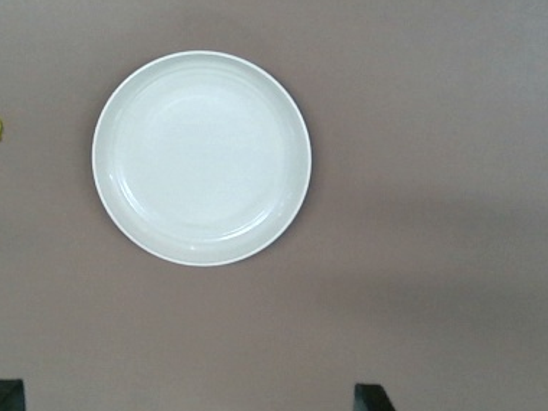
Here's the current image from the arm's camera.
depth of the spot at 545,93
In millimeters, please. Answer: 523 millimeters.
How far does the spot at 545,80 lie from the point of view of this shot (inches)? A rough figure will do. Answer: 20 inches.
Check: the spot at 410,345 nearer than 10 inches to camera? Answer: No.
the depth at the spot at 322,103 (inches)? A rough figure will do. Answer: 20 inches.
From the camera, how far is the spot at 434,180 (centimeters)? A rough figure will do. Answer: 54 centimeters.
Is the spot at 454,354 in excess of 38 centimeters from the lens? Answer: Yes.
